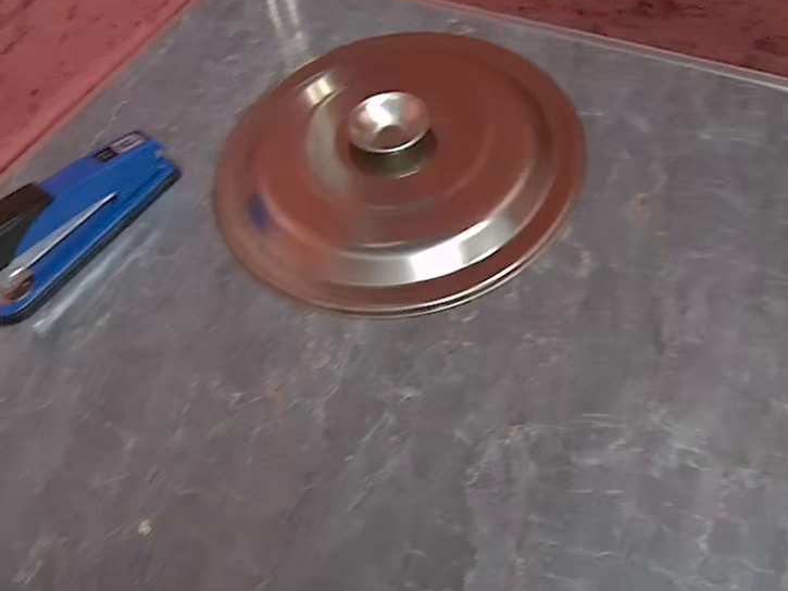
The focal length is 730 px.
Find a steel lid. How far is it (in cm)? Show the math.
Pixel: (402, 173)
Edges: (216, 173), (583, 173)
Apparent size = 583 − 216 = 367 px
Real size ≈ 26.1 cm
Depth = focal length × real size / apparent size = 730 × 26.1 / 367 = 51.9 cm
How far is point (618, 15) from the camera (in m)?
0.642
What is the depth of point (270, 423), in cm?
41.7
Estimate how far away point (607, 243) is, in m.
0.466
